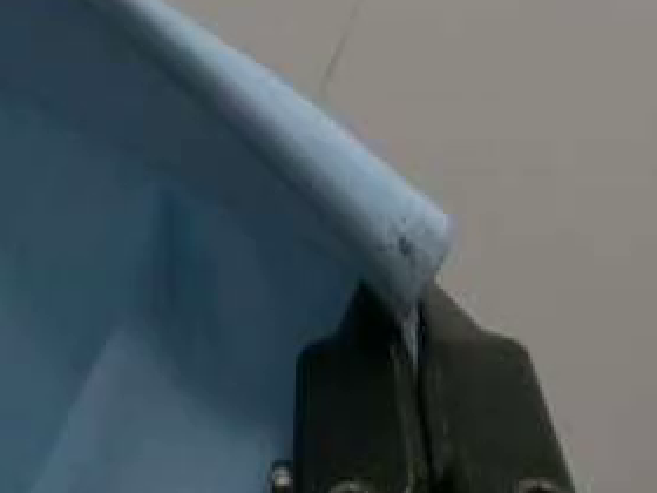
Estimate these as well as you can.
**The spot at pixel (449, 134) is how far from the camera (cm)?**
Roughly 71.9cm.

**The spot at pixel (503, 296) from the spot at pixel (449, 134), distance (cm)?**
Roughly 12.5cm.

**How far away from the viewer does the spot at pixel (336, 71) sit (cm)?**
Roughly 75.6cm.

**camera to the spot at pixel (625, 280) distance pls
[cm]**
Roughly 65.9cm.

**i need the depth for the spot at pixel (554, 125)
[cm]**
Roughly 69.6cm.

